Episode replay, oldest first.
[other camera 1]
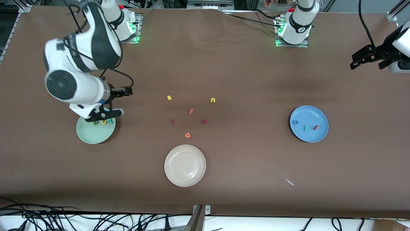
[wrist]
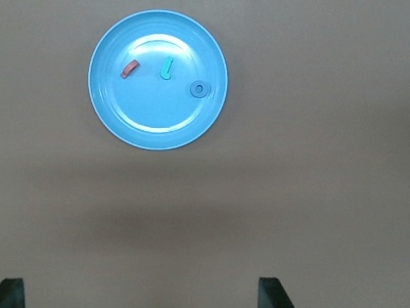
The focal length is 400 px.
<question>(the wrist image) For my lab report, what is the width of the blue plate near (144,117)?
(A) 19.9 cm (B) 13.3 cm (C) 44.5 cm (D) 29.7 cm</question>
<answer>A</answer>
